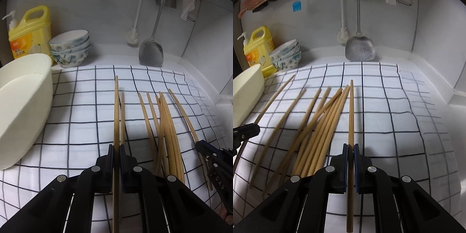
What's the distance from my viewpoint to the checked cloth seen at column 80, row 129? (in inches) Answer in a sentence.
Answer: I'd say 6.9 inches.
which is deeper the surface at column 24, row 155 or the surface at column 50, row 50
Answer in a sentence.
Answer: The farther one is the surface at column 50, row 50.
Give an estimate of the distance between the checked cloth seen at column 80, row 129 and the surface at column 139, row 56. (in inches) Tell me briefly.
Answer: Looks like 11.6 inches.
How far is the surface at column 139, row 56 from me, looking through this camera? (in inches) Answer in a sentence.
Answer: Its depth is about 12.5 inches.
